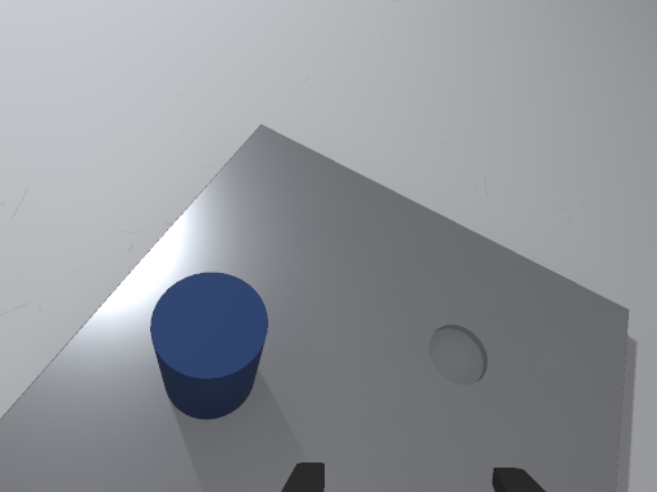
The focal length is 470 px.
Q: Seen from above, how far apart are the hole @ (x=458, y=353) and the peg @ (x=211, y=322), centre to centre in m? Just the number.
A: 0.099
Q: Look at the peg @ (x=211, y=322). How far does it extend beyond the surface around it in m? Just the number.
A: 0.047
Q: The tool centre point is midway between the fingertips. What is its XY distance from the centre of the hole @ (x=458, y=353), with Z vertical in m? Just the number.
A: 0.077
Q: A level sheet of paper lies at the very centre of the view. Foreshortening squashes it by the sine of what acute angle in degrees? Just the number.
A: 55
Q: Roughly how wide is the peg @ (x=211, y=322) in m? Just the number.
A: 0.032
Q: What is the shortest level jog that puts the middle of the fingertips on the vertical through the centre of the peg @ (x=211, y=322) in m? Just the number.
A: 0.059
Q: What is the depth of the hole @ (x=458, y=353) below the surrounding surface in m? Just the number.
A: 0.004
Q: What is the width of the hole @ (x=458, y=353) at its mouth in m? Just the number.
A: 0.026
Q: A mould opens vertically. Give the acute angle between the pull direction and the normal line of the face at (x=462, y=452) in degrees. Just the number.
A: 0
